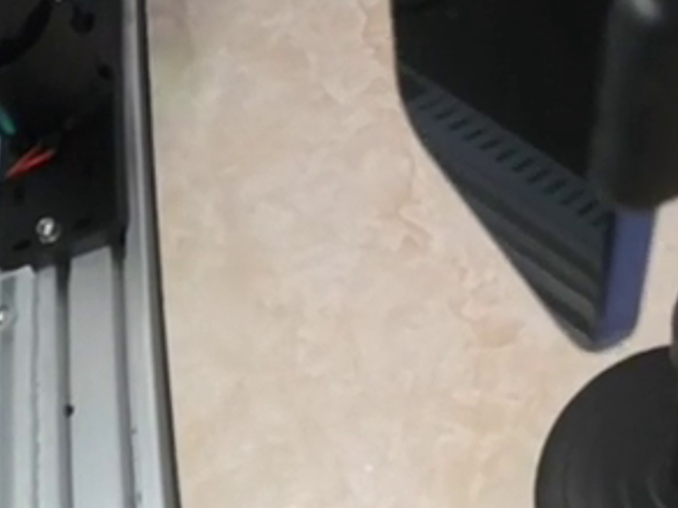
Which of pixel (x=449, y=12) and pixel (x=247, y=5) is the camera farther from?
Pixel (x=247, y=5)
Which of pixel (x=625, y=369) and pixel (x=193, y=17) is the camera farther from?
Pixel (x=193, y=17)
Which of pixel (x=70, y=182) and pixel (x=196, y=407) is the camera farther from?
Pixel (x=70, y=182)
Need depth of pixel (x=221, y=33) from the camera. Answer in m.
About 0.629 m
